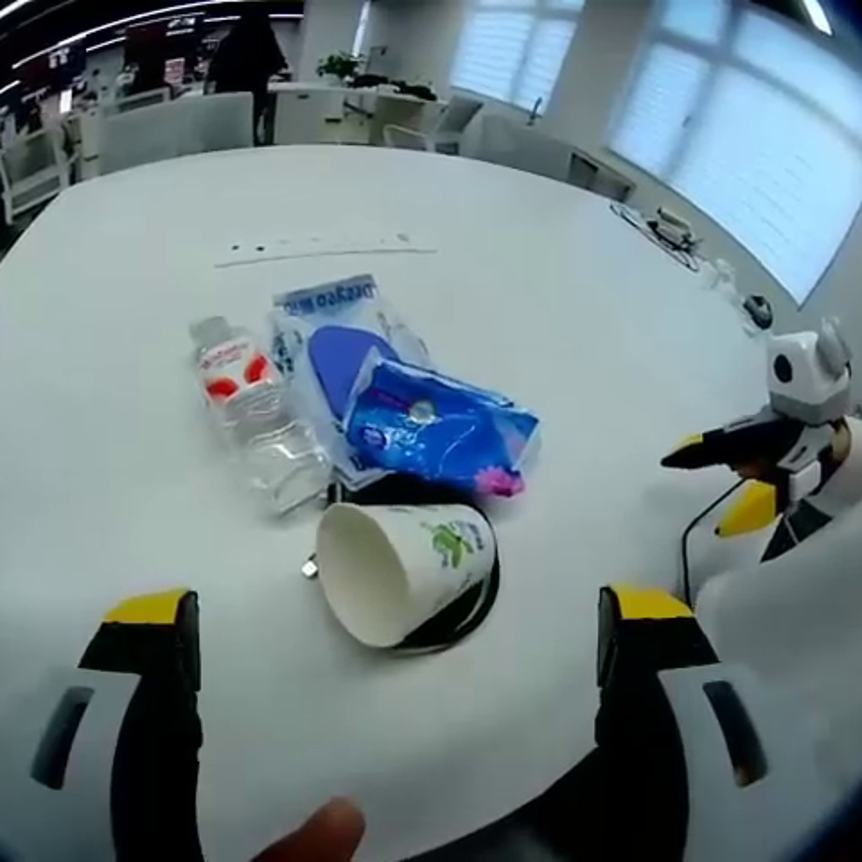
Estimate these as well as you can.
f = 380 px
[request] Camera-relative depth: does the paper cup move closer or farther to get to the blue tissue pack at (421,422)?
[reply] Farther.
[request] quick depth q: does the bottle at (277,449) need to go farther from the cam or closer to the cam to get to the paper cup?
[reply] Closer.
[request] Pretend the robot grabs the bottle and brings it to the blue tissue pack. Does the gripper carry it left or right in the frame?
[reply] Right.
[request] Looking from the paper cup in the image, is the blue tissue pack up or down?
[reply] Up.
